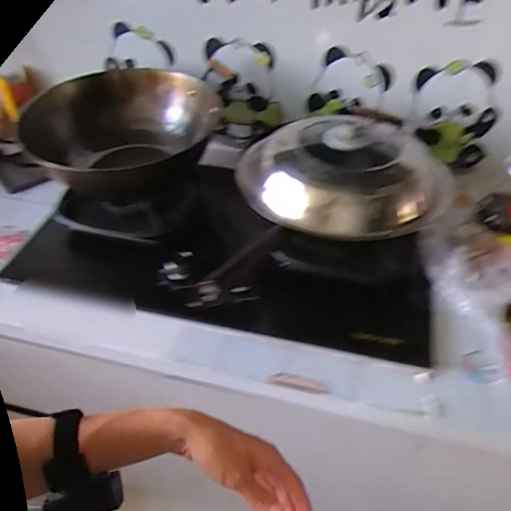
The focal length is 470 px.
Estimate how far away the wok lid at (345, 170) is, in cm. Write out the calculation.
Opposite edges: (234, 177), (453, 177)
True size ≈ 34.8 cm
Size in pixels = 453 − 234 = 219 px
Distance from the camera = focal length × true size ÷ size in pixels = 470 × 34.8 ÷ 219 = 74.7 cm
